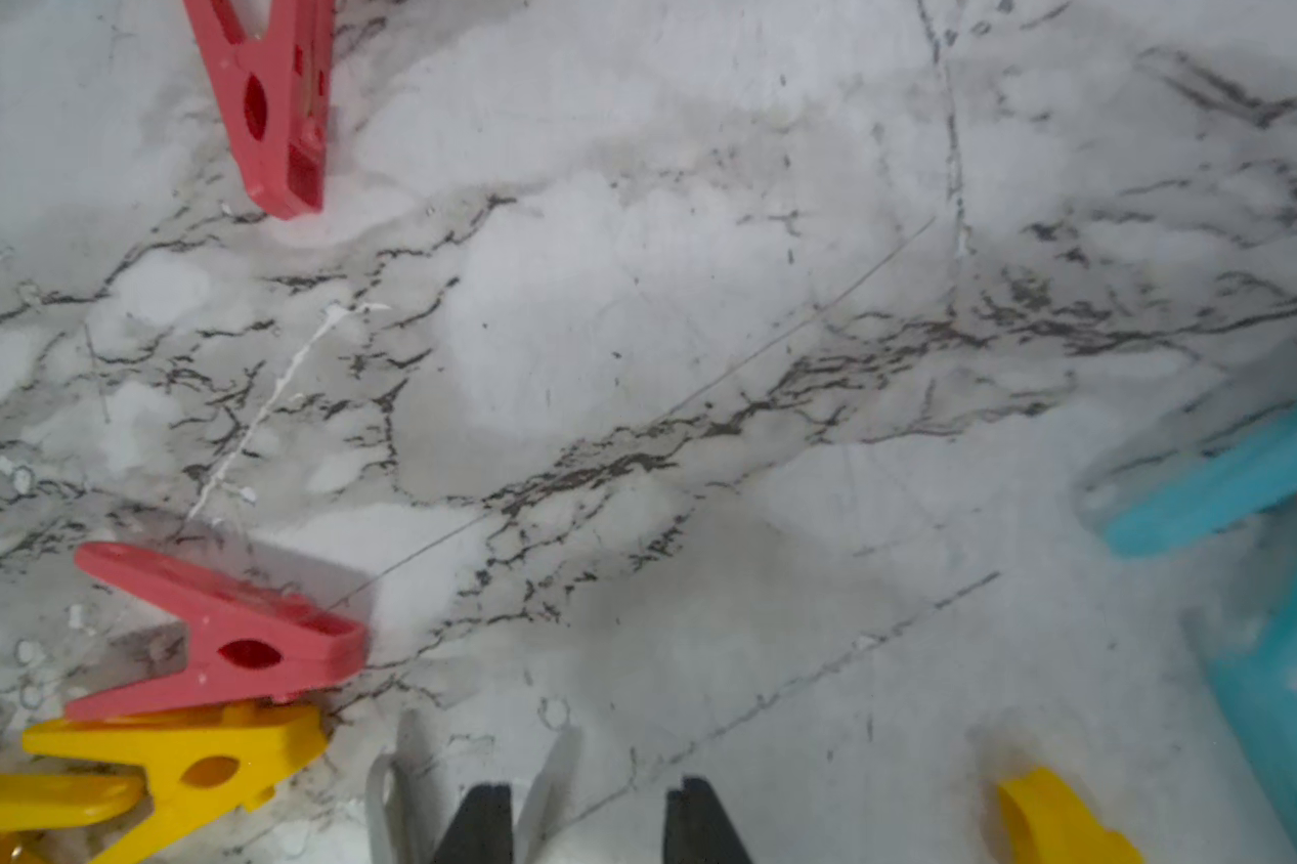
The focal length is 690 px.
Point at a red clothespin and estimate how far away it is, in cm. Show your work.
Position in the image: (267, 74)
Edges: (210, 79), (332, 40)
Size in pixels = √((332 - 210)² + (79 - 40)²) = 128 px
True size ≈ 2.3 cm
Distance from the camera = focal length × true size / size in pixels = 690 × 2.3 / 128 = 12.4 cm
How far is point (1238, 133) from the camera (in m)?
0.106
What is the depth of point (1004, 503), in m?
0.109
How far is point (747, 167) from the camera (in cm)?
11.8
